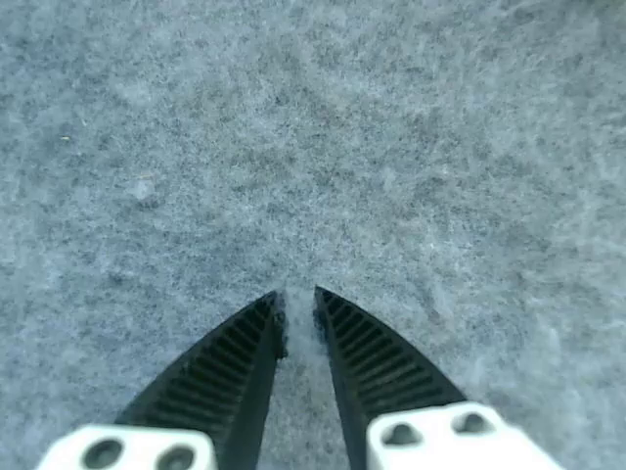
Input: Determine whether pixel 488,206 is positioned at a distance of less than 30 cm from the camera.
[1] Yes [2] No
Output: [1]
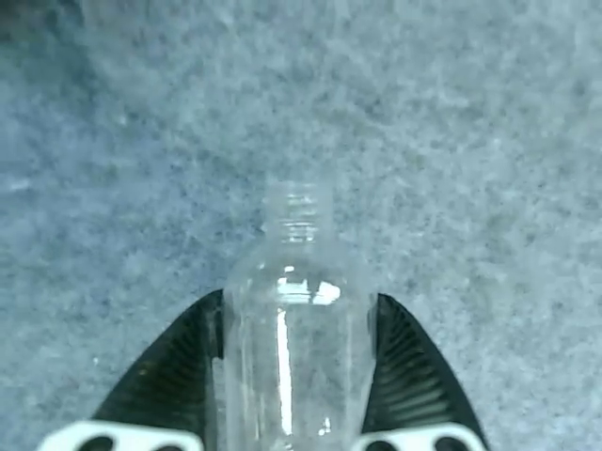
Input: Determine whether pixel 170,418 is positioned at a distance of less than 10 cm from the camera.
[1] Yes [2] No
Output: [1]
